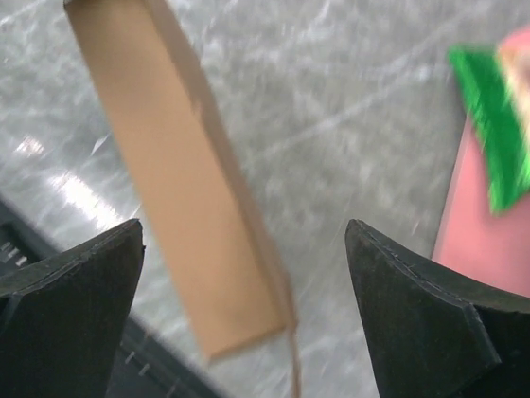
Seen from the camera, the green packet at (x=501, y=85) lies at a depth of 36.5cm.
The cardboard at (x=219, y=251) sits 8.5cm from the gripper's fingertips.
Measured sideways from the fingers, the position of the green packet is 24.6cm to the right.
